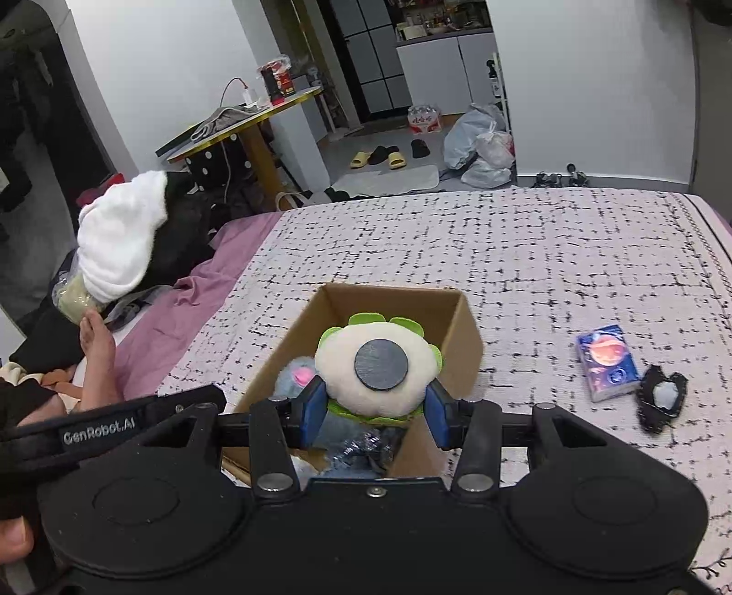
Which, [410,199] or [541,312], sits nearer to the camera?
[541,312]

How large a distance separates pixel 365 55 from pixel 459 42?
43.87 inches

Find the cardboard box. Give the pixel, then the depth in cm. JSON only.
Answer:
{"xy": [462, 339], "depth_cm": 26.1}

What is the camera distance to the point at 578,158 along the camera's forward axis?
127.1 centimetres

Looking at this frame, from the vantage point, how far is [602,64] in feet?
2.983

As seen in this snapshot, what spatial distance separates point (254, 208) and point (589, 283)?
4.843 ft

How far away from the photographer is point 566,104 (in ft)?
3.667

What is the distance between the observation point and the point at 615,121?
3.475 ft

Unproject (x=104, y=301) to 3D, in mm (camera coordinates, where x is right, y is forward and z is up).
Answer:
(-695, 668, -1)

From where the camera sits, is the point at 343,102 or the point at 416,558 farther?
the point at 343,102

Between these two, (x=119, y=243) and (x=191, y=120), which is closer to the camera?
(x=119, y=243)

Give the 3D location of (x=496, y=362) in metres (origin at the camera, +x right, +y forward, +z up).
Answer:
(0.128, 0.345, -0.065)

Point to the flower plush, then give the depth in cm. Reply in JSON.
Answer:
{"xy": [378, 366], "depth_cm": 13.7}

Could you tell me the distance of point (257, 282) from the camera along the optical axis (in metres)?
0.596

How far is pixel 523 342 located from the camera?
352mm

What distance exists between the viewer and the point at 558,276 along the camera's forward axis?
40.4 centimetres

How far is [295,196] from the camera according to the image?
120.6 cm

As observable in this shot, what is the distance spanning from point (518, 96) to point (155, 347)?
155.4cm

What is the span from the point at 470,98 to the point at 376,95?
1.127m
